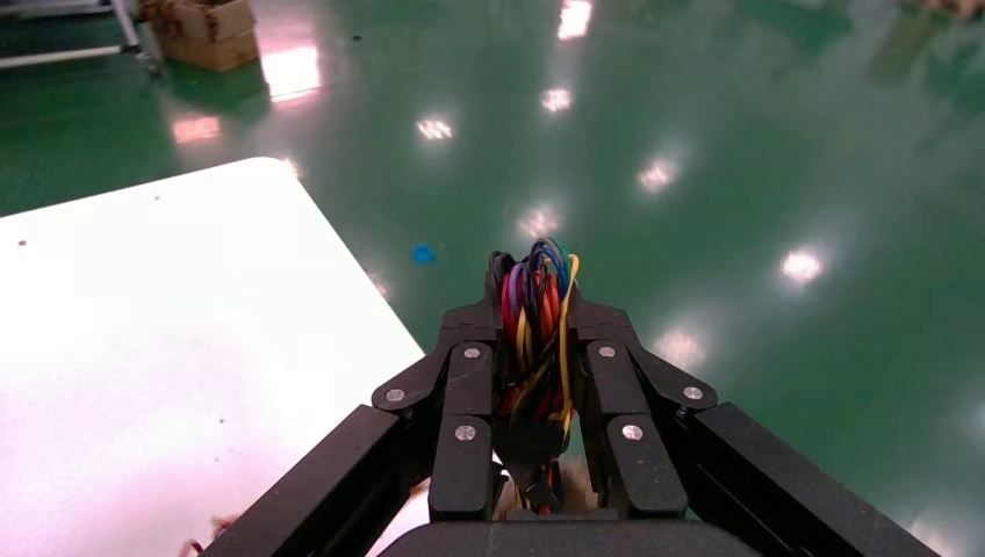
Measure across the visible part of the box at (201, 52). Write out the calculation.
Actual span ≈ 40.6 cm
Opposite edges: (164, 53), (258, 51)
Apparent span = √((258 - 164)² + (53 - 51)²) = 94 px
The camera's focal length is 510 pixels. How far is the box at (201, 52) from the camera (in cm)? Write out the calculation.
Depth = focal length · actual span / apparent span = 510 · 40.6 / 94 = 220.3 cm
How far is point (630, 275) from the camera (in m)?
1.658
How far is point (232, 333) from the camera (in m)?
0.590
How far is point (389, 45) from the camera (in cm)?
265.3
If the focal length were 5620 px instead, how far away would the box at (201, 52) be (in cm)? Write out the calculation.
Depth = focal length · actual span / apparent span = 5620 · 40.6 / 94 = 2427.4 cm
